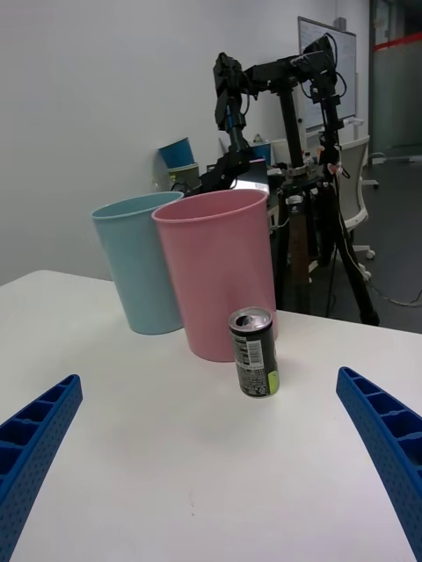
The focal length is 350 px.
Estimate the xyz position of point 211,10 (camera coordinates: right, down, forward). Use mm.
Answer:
(28, -1915, 2390)

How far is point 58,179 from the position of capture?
64.36 inches

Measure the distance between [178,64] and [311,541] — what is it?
2516mm

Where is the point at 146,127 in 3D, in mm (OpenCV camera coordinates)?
(-362, -924, 2034)

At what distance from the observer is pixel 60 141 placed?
5.326ft

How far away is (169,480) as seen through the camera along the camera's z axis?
34.9 cm

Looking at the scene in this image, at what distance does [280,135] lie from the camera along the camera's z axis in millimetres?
3430

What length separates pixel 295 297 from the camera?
2.962 feet

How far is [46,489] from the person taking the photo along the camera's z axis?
0.37 m

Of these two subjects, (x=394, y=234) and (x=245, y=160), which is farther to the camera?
(x=394, y=234)

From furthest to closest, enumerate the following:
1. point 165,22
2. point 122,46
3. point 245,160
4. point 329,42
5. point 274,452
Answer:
point 165,22
point 122,46
point 329,42
point 245,160
point 274,452

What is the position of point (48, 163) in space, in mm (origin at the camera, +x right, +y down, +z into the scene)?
(-737, -558, 1592)

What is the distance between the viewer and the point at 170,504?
0.33 metres

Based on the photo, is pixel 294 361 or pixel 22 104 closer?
pixel 294 361

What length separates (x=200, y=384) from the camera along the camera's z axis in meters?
0.48

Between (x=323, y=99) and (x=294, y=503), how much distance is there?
92.0 cm

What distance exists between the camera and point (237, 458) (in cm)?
35.9

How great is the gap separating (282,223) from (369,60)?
6.33 m

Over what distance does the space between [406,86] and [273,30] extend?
387.1 cm

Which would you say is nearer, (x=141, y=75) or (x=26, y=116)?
(x=26, y=116)

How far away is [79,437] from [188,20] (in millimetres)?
2623

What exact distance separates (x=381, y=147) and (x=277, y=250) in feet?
21.02

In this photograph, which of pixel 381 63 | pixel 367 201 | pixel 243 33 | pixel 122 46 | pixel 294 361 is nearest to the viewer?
pixel 294 361
